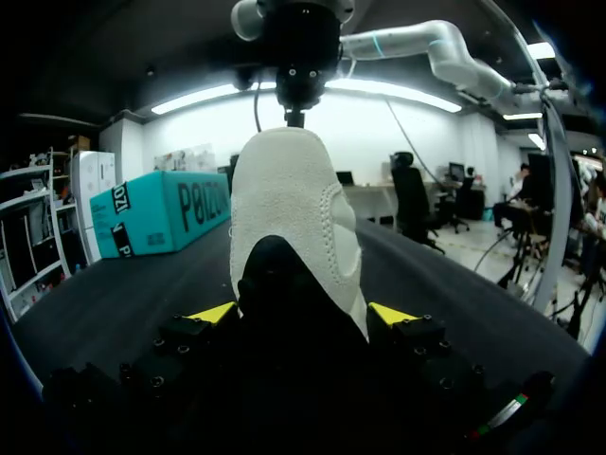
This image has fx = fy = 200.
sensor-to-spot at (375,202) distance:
3.3 meters
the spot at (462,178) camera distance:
3.2 meters
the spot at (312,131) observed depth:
3.0 meters
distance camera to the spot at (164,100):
2.1 meters
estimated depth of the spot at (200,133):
2.8 meters
